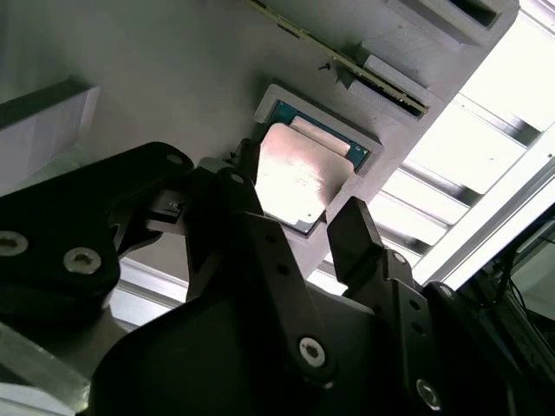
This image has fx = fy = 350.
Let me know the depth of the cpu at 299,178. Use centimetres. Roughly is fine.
around 16 centimeters
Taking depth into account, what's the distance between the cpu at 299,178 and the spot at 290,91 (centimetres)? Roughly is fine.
around 4 centimeters
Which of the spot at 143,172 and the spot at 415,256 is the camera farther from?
the spot at 415,256
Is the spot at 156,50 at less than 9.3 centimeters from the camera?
no
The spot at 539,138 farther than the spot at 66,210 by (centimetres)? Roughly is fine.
around 9 centimeters
